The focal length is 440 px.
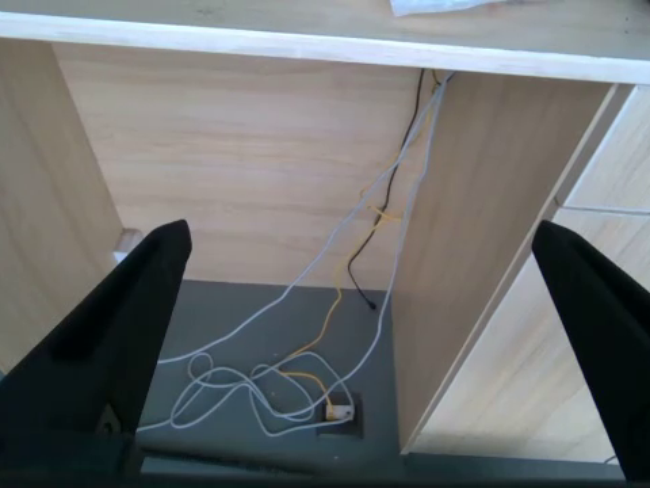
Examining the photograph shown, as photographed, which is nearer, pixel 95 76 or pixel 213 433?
pixel 95 76

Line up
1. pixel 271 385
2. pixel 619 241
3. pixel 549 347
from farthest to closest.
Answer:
1. pixel 271 385
2. pixel 549 347
3. pixel 619 241

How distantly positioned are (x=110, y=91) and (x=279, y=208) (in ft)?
1.451

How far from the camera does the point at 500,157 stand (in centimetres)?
60.1

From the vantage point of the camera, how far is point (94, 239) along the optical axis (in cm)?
106.4

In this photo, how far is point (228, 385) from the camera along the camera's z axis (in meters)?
1.156

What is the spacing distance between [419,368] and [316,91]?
1.994ft

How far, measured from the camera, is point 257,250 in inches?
49.41

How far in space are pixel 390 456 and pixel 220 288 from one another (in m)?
0.655

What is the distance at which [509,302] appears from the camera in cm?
56.9

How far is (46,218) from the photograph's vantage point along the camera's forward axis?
2.910ft

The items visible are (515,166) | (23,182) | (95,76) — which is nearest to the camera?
(515,166)

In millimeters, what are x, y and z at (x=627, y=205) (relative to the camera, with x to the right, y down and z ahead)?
(296, -38, 437)

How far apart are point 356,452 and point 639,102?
94.9cm

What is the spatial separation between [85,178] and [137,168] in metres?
0.111

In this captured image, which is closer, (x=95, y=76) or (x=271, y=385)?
(x=95, y=76)

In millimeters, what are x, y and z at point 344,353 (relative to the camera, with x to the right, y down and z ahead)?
(54, 296, 1221)

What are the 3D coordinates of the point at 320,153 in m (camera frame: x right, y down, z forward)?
(-0.010, -0.199, 1.013)

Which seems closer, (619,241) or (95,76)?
(619,241)

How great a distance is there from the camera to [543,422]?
0.833 m

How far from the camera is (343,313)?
129.3 centimetres

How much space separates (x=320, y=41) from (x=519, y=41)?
6.09 inches

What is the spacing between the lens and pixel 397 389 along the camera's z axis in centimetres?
114.7
